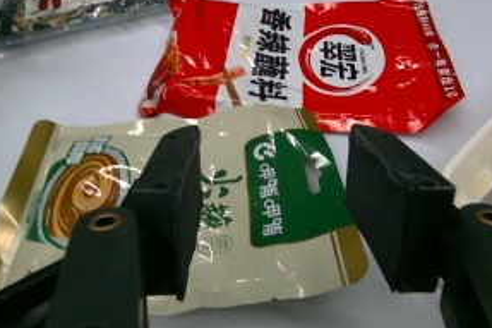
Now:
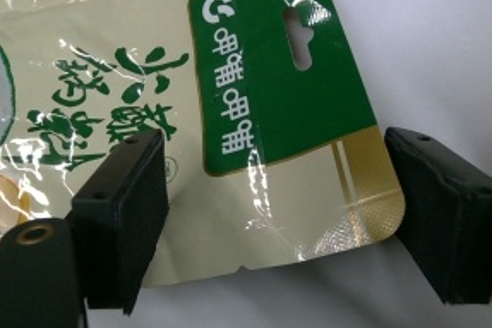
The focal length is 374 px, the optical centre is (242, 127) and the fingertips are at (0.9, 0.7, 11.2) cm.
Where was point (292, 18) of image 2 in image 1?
[309, 163]
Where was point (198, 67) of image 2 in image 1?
[248, 185]
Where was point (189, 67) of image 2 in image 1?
[242, 184]
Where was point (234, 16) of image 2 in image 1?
[273, 157]
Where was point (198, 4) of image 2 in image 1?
[251, 147]
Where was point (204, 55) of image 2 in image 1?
[253, 178]
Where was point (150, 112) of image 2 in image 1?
[214, 208]
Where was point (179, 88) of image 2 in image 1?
[234, 195]
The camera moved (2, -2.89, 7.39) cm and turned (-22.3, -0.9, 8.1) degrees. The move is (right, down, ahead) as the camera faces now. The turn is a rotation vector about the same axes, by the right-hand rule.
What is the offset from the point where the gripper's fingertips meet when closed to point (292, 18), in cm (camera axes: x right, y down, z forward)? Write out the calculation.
Match in image 1: (309, 163)
Lens distortion: small
With the camera's turn undone = (309, 163) rotated by (22.3, 0.9, -8.1) degrees = (312, 3)
Disparity in x = 312 - 292 = 20 px
Pixels from centre = 312 - 242 = 70 px
Depth = (focal length * move right - pixels from centre * move ahead) / disparity = (374 * 2 - 70 * 7.39) / 20 = (748 - 517.3) / 20 = 230.7 / 20 = 11.5 cm
Right of the camera = (x - centre x) * depth / focal length = (292 - 242) * 11.5 / 374 = 1.5 cm
Down from the camera = (y - centre y) * depth / focal length = (18 - 127) * 11.5 / 374 = -3.4 cm
From the fingertips = (right, down, depth) - fingertips = (1.5, -3.4, 11.5) - (0.9, 0.7, 11.2) = (0.6, -4.1, 0.3) cm
Would closing now pinch that exact spot? no
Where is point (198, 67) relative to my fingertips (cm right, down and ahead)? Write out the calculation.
Match in image 1: (248, 185)
Lens distortion: small
With the camera's turn undone = (248, 185) rotated by (22.3, 0.9, -8.1) degrees = (252, 36)
Disparity in x = 252 - 198 = 54 px
Pixels from centre = 252 - 242 = 10 px
Depth = (focal length * move right - pixels from centre * move ahead) / disparity = (374 * 2 - 10 * 7.39) / 54 = (748 - 73.9) / 54 = 674.1 / 54 = 12.5 cm
Right of the camera = (x - centre x) * depth / focal length = (198 - 242) * 12.5 / 374 = -1.5 cm
Down from the camera = (y - centre y) * depth / focal length = (67 - 127) * 12.5 / 374 = -2.0 cm
From the fingertips = (right, down, depth) - fingertips = (-1.5, -2.0, 12.5) - (0.9, 0.7, 11.2) = (-2.4, -2.7, 1.3) cm
Would closing now pinch that exact spot? no
